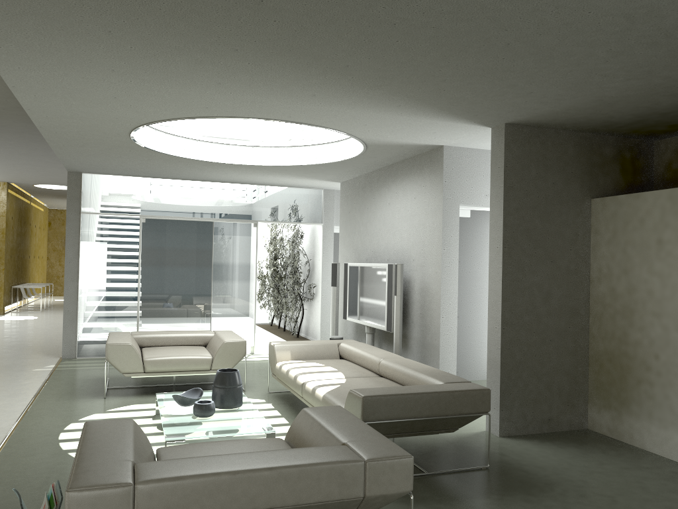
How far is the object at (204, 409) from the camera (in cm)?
474.0
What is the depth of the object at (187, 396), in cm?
507.1
